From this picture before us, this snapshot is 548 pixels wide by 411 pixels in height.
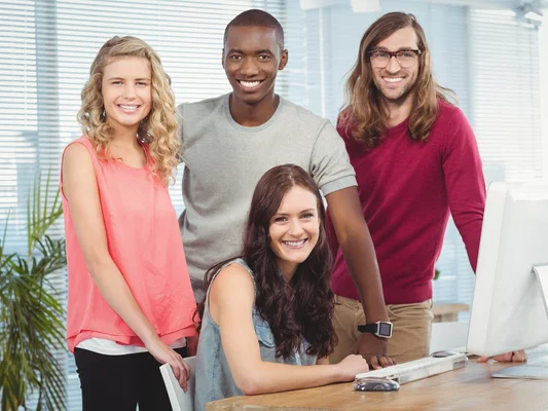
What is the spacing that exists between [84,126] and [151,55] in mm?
257

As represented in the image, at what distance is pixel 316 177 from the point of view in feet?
7.78

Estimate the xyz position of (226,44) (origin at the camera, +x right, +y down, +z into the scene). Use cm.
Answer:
(-13, -45, 236)

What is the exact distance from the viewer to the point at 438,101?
2.58 metres

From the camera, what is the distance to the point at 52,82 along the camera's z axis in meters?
4.67

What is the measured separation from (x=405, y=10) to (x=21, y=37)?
107 inches

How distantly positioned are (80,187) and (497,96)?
4901 millimetres

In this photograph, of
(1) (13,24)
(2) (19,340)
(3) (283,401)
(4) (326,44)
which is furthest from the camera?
(4) (326,44)

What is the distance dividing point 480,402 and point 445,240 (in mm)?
4549

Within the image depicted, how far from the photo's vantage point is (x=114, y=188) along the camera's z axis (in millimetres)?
2116

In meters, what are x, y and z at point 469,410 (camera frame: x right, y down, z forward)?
(0.36, 0.38, 1.55)

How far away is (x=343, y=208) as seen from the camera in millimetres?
2330

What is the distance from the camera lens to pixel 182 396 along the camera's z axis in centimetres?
190

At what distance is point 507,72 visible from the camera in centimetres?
646

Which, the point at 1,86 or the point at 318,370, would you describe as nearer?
the point at 318,370

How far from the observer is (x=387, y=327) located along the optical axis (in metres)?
2.26

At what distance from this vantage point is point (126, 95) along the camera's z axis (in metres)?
2.17

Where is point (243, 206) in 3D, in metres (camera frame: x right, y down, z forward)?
(-0.08, 0.00, 2.32)

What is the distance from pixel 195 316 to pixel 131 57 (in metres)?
0.70

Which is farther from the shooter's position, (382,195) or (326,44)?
(326,44)

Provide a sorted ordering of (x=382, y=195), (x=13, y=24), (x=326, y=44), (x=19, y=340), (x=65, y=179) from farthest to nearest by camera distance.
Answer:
(x=326, y=44)
(x=13, y=24)
(x=19, y=340)
(x=382, y=195)
(x=65, y=179)

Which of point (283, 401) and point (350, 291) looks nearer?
point (283, 401)

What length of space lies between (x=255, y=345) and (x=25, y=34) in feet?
10.8
